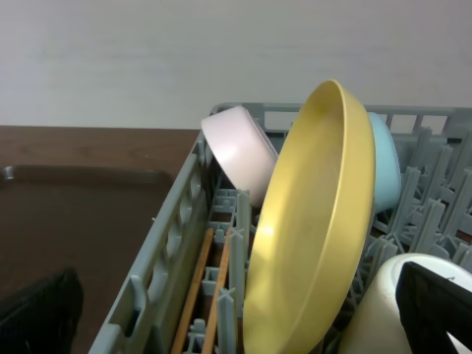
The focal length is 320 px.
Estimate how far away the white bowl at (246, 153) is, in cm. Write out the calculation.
Real size ≈ 5.6 cm
Opposite edges: (223, 168), (268, 138)
Size in the image = √((268 − 223)² + (168 − 138)²) = 54 px
Depth = focal length × real size / size in the image = 320 × 5.6 / 54 = 33.2 cm
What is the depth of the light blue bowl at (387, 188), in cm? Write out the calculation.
Real size ≈ 8.2 cm
Opposite edges: (383, 122), (388, 207)
Size in the image = √((388 − 383)² + (207 − 122)²) = 85 px
Depth = focal length × real size / size in the image = 320 × 8.2 / 85 = 30.9 cm
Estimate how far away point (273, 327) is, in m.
0.231
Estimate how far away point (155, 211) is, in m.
0.402
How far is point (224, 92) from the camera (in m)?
0.583
